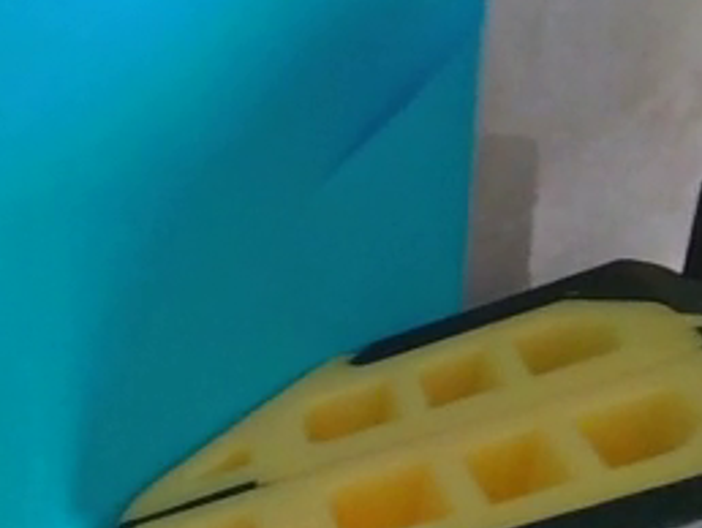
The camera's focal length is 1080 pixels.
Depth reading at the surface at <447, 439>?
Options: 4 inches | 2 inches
4 inches
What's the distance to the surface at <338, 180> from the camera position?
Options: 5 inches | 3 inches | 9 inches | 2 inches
5 inches
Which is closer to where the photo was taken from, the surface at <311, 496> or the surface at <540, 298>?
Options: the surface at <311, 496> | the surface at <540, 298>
the surface at <311, 496>
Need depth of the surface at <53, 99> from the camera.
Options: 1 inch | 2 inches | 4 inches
4 inches
